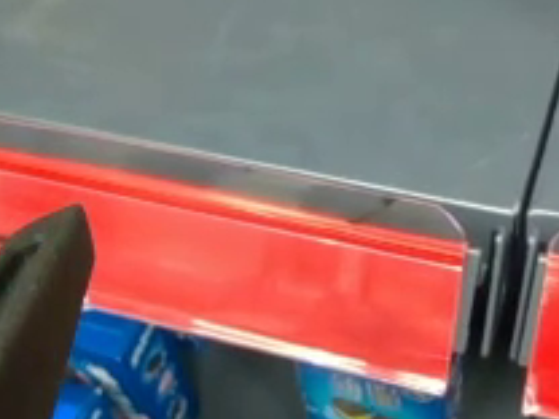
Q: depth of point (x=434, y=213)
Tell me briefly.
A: From the viewpoint of this photo, point (x=434, y=213) is 212 millimeters away.
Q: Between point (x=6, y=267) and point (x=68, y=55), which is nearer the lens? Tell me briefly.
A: Between point (x=68, y=55) and point (x=6, y=267), the one more in the foreground is point (x=6, y=267).
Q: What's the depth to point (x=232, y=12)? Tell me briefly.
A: Point (x=232, y=12) is at a depth of 280 millimeters.
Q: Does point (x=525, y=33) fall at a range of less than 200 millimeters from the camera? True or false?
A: false
